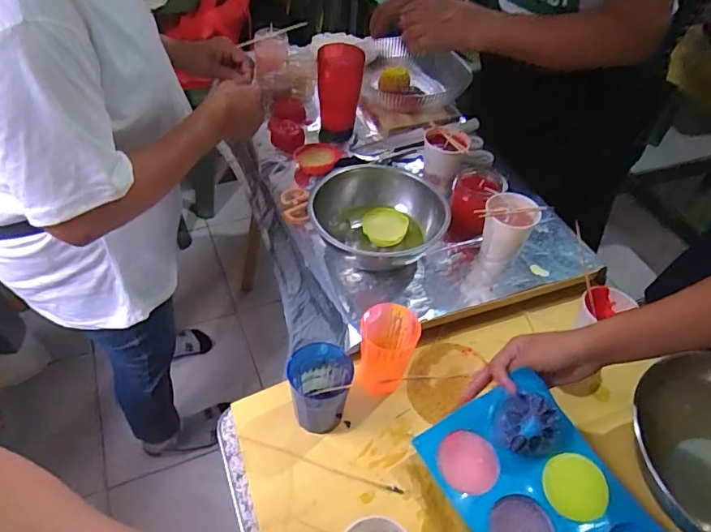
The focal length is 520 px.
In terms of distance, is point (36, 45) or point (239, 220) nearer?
point (36, 45)

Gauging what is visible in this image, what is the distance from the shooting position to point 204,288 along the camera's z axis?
1.609 meters

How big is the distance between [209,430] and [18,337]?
463mm

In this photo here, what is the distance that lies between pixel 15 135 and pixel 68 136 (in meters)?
0.045

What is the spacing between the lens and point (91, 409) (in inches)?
52.30

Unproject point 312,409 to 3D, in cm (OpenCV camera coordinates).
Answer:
(-5.0, 17.1, 61.7)

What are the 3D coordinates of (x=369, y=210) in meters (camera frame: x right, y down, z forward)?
(0.021, -0.081, 0.756)

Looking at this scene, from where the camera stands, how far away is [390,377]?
60.8cm

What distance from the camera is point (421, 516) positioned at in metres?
0.540

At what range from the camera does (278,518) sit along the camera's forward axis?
539 millimetres

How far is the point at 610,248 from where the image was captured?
1727 mm

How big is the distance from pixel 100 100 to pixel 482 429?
1.781 ft

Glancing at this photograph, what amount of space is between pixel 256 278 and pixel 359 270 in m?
0.894

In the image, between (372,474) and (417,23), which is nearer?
(372,474)

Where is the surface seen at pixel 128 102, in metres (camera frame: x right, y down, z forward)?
(-0.264, -0.190, 0.606)

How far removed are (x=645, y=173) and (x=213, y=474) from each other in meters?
1.779

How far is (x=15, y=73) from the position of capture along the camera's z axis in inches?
18.12

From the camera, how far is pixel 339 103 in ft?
2.941

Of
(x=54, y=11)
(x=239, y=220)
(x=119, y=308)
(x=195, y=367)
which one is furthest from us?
(x=239, y=220)

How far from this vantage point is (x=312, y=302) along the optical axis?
31.05 inches

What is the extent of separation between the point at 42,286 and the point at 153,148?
0.993 feet

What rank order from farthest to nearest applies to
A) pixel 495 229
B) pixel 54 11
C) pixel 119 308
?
pixel 119 308, pixel 495 229, pixel 54 11

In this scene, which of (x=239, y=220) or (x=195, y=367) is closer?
(x=195, y=367)
